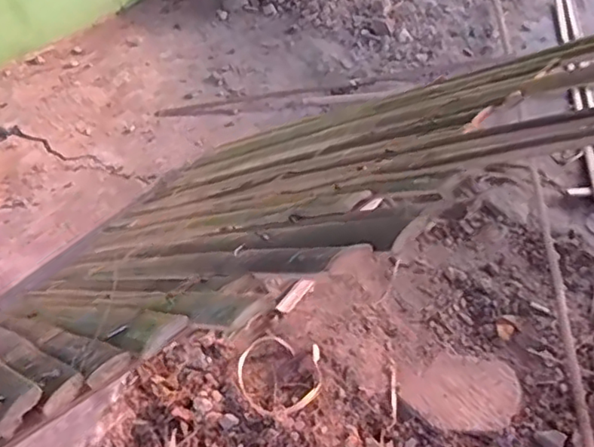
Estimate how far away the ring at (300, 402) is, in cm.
100.4
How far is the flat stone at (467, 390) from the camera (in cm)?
97.9
